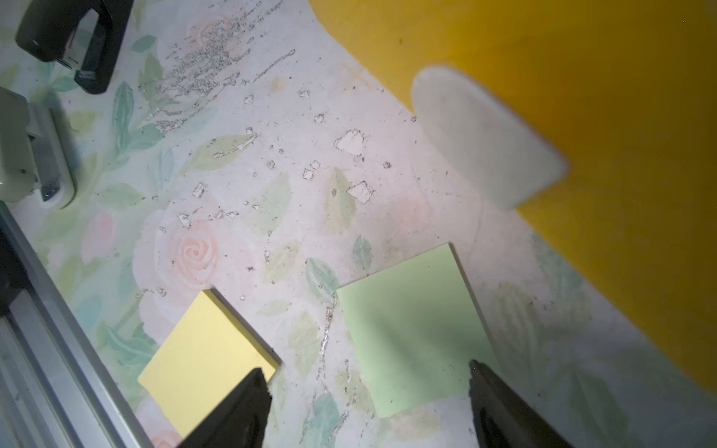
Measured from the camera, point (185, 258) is 197 millimetres away.
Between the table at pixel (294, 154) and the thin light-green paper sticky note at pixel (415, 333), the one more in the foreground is the thin light-green paper sticky note.
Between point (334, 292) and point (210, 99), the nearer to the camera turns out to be point (334, 292).
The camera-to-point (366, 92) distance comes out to 185 millimetres.
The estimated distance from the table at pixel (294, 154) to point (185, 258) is 114 millimetres.
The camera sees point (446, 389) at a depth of 149 millimetres.
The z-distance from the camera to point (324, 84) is 193 millimetres.
